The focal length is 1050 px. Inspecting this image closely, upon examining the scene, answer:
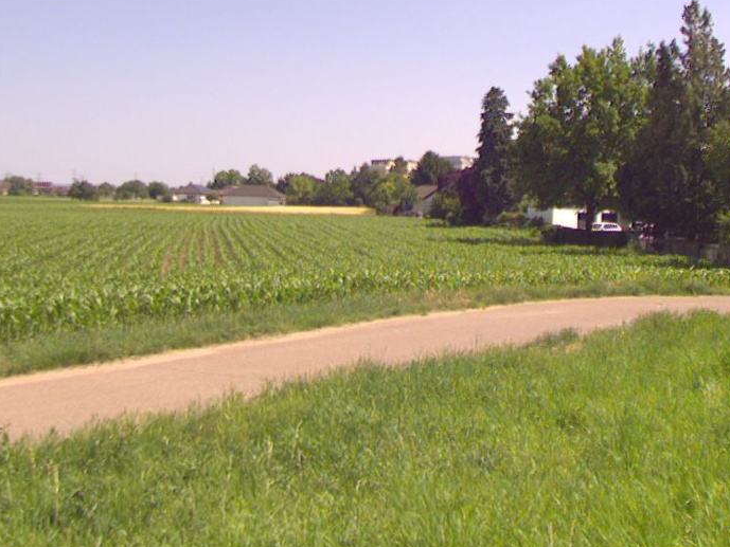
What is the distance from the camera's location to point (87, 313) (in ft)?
47.8

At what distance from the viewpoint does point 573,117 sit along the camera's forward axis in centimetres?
7298

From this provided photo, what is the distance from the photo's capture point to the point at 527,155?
71959mm

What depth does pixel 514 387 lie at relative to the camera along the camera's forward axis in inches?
368

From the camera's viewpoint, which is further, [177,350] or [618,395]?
[177,350]

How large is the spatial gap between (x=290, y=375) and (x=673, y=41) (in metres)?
51.9

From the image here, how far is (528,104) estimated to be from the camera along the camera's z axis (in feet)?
233

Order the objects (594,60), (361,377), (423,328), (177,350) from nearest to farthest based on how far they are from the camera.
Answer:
(361,377) → (177,350) → (423,328) → (594,60)

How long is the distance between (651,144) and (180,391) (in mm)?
49934

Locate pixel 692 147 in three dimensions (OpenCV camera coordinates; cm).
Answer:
(1723, -642, 5515)

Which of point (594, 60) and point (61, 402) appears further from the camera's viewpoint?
point (594, 60)

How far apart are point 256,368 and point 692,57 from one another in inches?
1960

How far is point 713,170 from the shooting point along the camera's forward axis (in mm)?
55127

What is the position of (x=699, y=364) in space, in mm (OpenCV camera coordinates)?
(3444, 899, 10915)

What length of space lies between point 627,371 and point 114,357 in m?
6.34

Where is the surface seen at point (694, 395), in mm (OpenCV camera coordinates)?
(2832, 1001, 9127)

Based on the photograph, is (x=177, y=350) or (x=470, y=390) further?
(x=177, y=350)

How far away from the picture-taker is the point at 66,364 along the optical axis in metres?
12.5

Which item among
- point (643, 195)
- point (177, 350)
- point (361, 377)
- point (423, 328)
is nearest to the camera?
point (361, 377)

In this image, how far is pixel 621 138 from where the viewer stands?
70766 millimetres

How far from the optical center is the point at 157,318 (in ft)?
54.3

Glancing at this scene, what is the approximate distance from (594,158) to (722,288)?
44796 mm

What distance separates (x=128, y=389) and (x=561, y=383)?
173 inches
